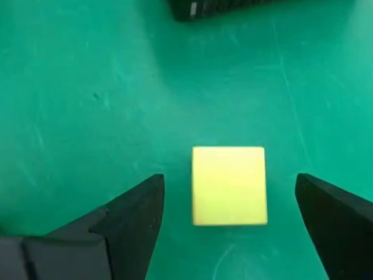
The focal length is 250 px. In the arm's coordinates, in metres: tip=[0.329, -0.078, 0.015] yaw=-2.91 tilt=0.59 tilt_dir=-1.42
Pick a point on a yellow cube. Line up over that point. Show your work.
Yellow cube: at (229, 185)
Spot straight below the gripper: (231, 184)
Offset right in the picture ~ 0.000 m
Offset up in the picture ~ 0.000 m
Picture right, in the arm's axes = (cos(yaw), sin(yaw)) = (cos(-2.91), sin(-2.91)) = (-0.973, -0.230)
Picture up, in the arm's axes = (-sin(yaw), cos(yaw)) = (0.230, -0.973)
Move = offset right * picture right + offset up * picture up = 0.000 * (-0.973, -0.230) + 0.000 * (0.230, -0.973) = (0.000, 0.000) m
Target = tip + move = (0.329, -0.078) + (0.000, 0.000) = (0.329, -0.078) m
Distance to move = sqrt(0.000**2 + 0.000**2) = 0.000 m
Lined up already (within 0.02 m)? 0.000 < 0.02, so yes
